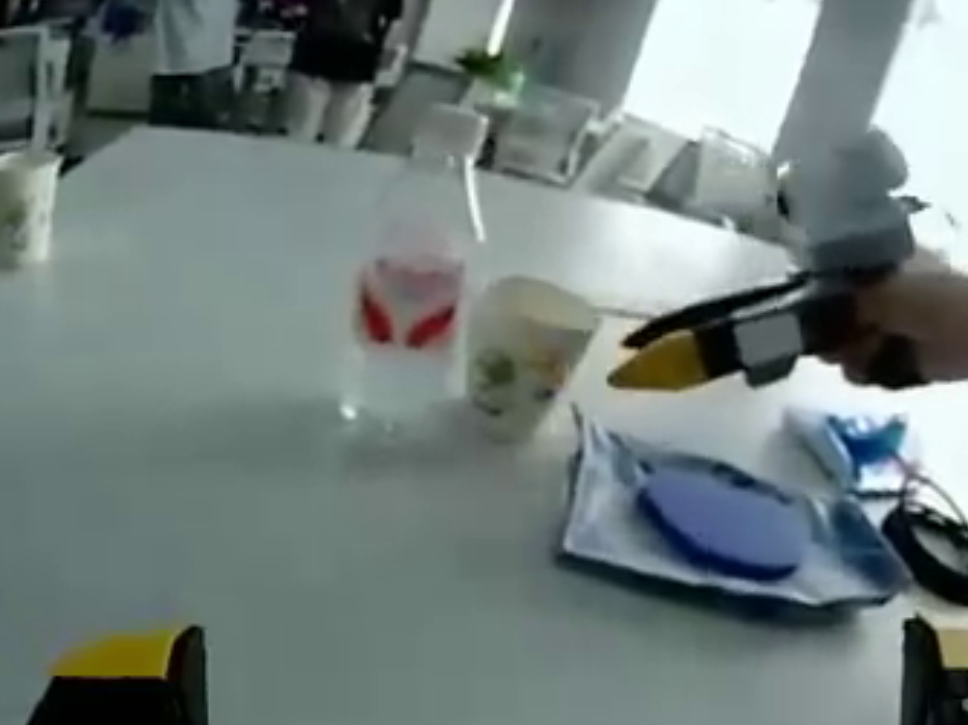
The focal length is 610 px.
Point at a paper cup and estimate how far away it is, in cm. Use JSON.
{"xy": [530, 330], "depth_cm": 32.5}
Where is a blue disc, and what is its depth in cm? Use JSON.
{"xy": [749, 532], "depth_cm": 32.4}
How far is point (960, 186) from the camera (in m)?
2.13
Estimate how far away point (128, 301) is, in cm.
36.4
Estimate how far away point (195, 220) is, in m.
0.52
